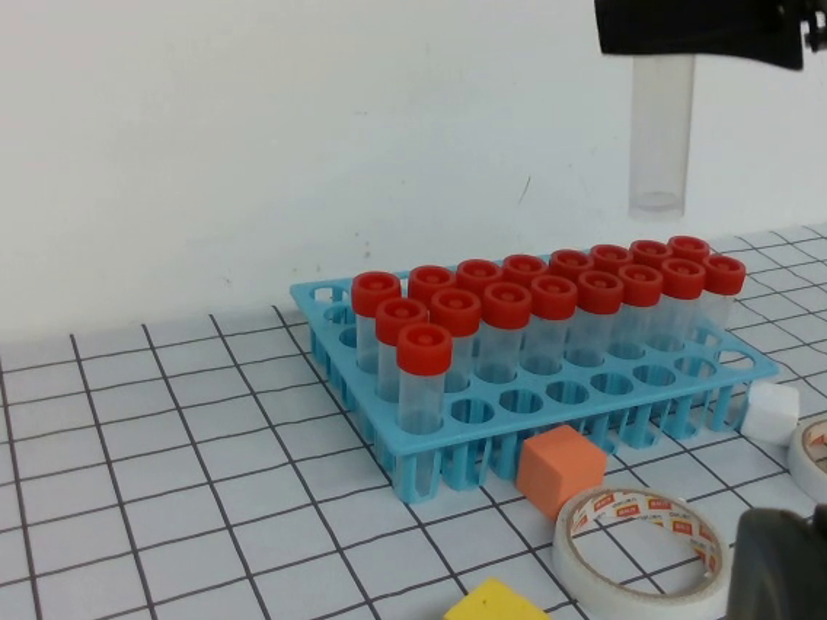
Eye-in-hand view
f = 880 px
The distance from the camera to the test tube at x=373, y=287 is 50.4 cm.
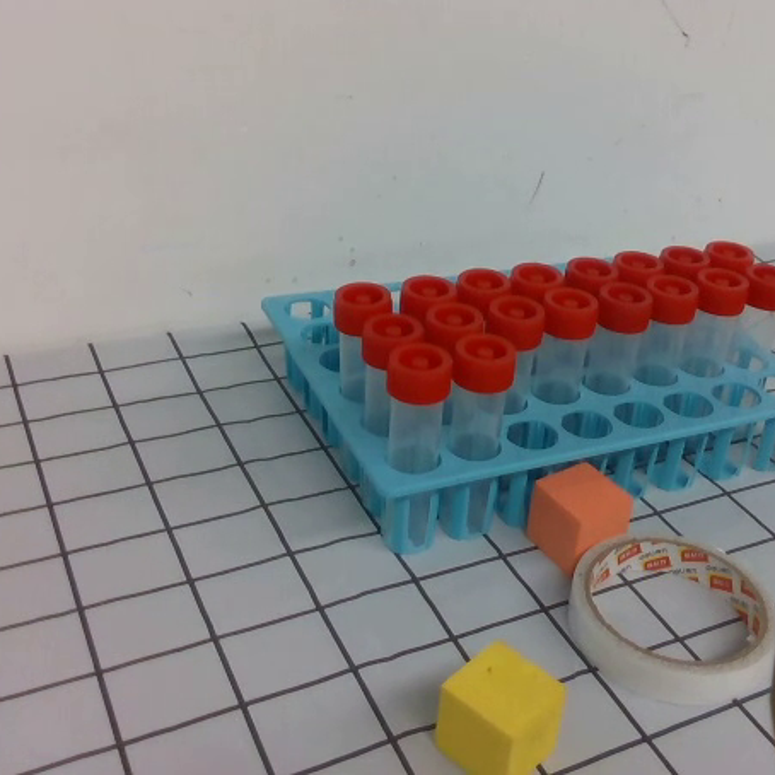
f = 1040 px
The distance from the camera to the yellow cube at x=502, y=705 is 38.4 cm.
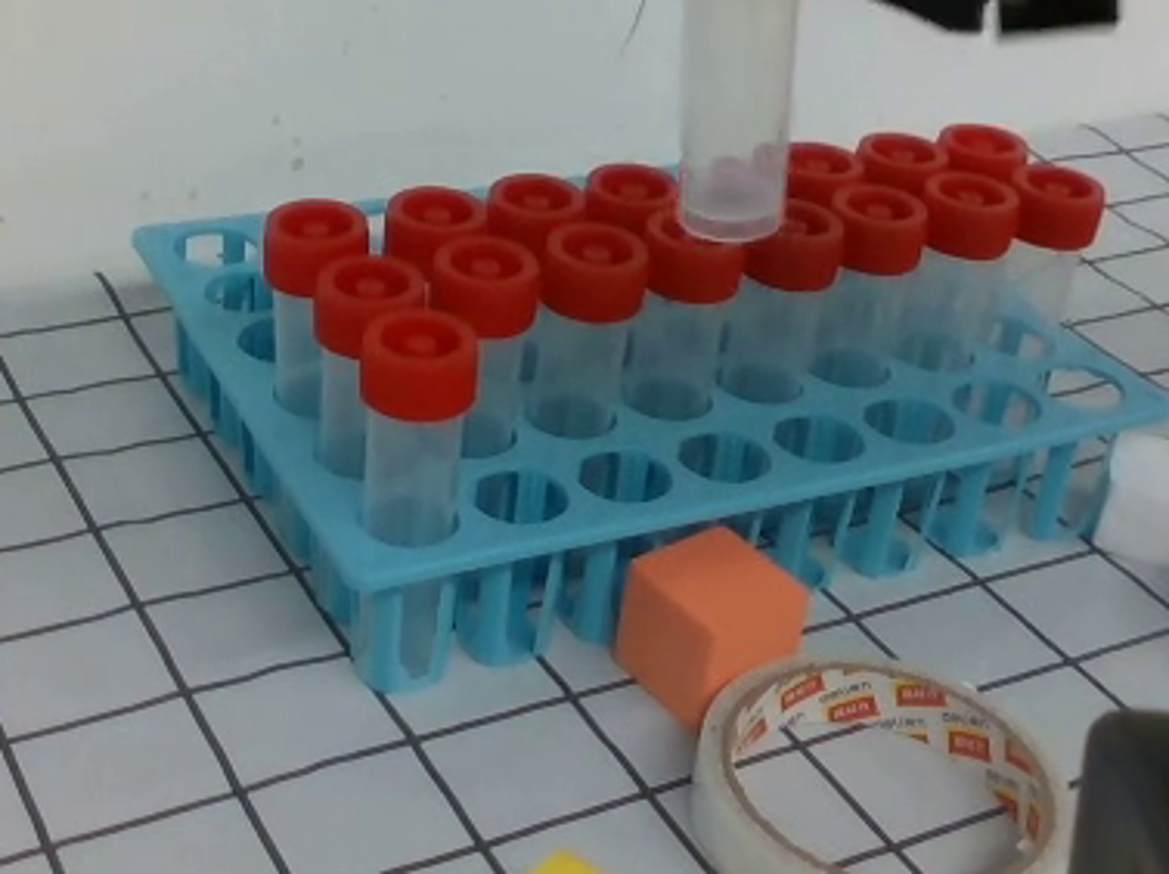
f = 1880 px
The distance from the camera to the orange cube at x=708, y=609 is 49.1 cm.
